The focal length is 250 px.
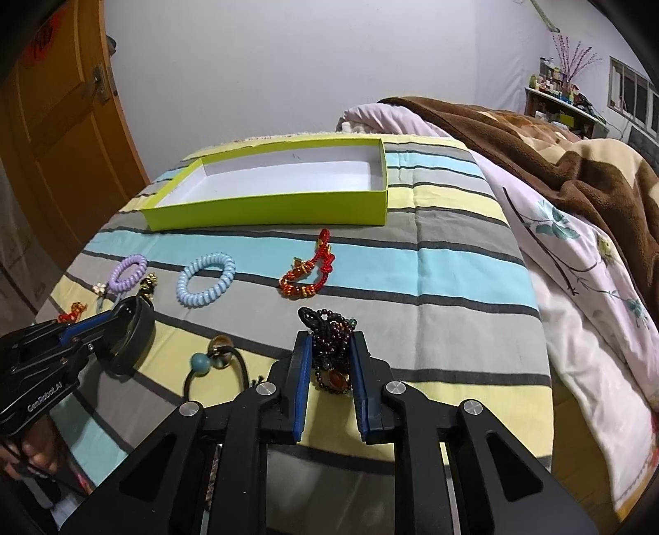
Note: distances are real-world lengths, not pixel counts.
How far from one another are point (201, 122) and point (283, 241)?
1.25 metres

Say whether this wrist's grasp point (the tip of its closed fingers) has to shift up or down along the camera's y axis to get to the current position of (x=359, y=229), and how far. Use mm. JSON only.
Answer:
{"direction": "up", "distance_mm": 76}

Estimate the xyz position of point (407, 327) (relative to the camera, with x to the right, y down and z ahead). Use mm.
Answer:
(48, 31, 145)

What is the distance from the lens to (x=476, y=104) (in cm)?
123.8

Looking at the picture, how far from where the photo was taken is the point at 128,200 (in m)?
0.85

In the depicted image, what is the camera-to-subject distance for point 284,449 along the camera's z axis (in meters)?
0.10

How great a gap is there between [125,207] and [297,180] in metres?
0.34

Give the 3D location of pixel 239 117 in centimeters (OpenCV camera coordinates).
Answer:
(-44.6, -80.7, 104.8)

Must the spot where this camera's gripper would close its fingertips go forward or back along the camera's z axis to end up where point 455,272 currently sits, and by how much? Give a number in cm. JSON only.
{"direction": "forward", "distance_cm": 3.6}

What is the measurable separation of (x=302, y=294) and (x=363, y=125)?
0.62 metres

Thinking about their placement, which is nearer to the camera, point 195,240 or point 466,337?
point 466,337

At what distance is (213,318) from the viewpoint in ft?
0.54

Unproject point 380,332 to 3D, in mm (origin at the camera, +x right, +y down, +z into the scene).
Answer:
(31, 33, 145)

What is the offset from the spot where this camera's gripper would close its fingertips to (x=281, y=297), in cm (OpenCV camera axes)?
(-3.3, -2.2, 4.3)

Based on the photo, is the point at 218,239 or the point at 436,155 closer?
the point at 218,239

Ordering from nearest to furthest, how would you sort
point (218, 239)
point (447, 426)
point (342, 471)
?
point (447, 426) → point (342, 471) → point (218, 239)

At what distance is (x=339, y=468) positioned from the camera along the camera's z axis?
95mm

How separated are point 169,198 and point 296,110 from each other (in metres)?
1.12

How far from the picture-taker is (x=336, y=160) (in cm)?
31.2

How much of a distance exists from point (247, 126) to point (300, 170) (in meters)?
1.08

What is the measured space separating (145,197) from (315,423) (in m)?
0.45

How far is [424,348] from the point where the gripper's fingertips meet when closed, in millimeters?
55

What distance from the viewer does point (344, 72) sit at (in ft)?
3.28

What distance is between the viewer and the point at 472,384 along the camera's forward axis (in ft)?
0.37

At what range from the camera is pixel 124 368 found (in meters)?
0.12

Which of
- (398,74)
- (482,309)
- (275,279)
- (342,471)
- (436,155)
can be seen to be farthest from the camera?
(398,74)

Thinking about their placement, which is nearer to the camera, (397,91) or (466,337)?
(466,337)
